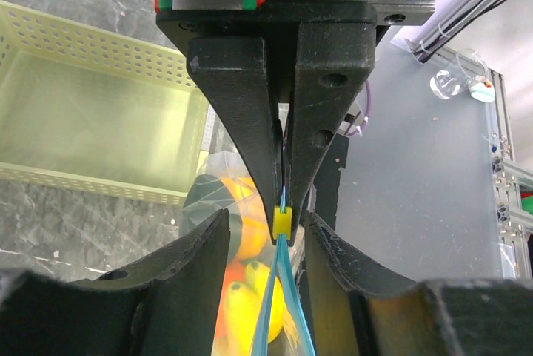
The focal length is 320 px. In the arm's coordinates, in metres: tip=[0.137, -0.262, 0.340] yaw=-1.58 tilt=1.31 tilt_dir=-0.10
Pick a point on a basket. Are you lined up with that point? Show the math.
Basket: at (86, 104)
Spot straight below the gripper: (265, 217)
Error right in the picture ≈ -0.183 m
Error up in the picture ≈ 0.239 m
Picture right, in the arm's axes = (cos(yaw), sin(yaw)) = (cos(-1.58), sin(-1.58)) = (-0.009, -1.000)
Picture up, in the arm's axes = (-sin(yaw), cos(yaw)) = (1.000, -0.009)
Move = error right × picture right + error up × picture up = -0.183 × (-0.009, -1.000) + 0.239 × (1.000, -0.009) = (0.241, 0.181) m
New position = tip + move = (0.137, -0.262) + (0.241, 0.181) = (0.378, -0.081) m
Distance to move = √(0.241² + 0.181²) = 0.301 m
Lined up (within 0.02 m)? 0.301 ≥ 0.02, so no
